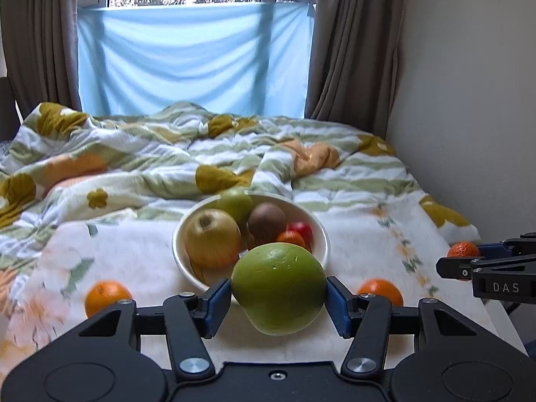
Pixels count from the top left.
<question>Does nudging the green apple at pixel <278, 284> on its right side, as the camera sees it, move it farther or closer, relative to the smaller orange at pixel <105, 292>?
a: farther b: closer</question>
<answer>b: closer</answer>
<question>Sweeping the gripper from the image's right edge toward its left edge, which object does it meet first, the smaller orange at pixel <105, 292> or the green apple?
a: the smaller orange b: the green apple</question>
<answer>b: the green apple</answer>
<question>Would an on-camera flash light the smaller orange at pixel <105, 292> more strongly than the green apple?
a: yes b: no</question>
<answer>b: no</answer>
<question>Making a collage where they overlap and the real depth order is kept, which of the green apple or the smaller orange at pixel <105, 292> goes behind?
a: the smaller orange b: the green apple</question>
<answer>a: the smaller orange</answer>
